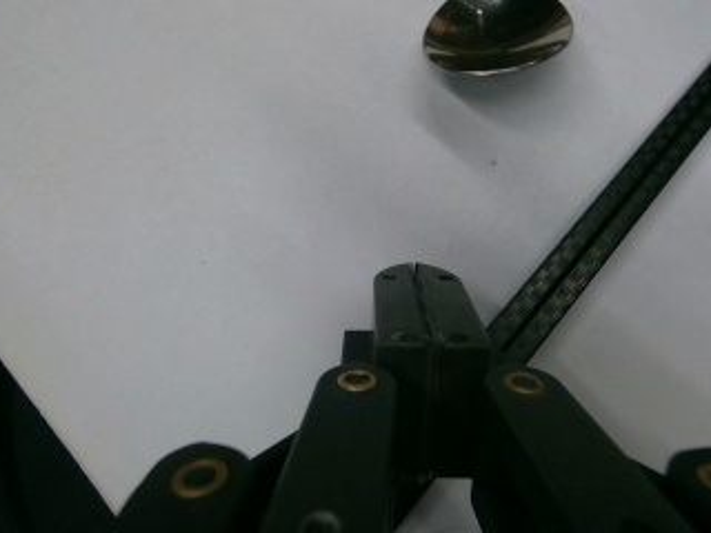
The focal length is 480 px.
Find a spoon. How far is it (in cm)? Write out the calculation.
Pixel: (489, 38)
Edge pixels: (425, 37), (569, 37)
Size in pixels = 569 - 425 = 144 px
Physical size: about 3.4 cm
Depth = focal length * physical size / size in pixels = 480 * 3.4 / 144 = 11.3 cm
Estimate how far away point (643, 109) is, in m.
0.121
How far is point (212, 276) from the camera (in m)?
0.119
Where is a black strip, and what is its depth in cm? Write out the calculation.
Pixel: (543, 300)
Edge pixels: (629, 158), (664, 186)
Size in pixels = sqrt((664 - 629)^2 + (186 - 158)^2) = 45 px
Physical size: about 1.0 cm
Depth = focal length * physical size / size in pixels = 480 * 1.0 / 45 = 10.7 cm
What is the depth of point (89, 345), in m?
0.117
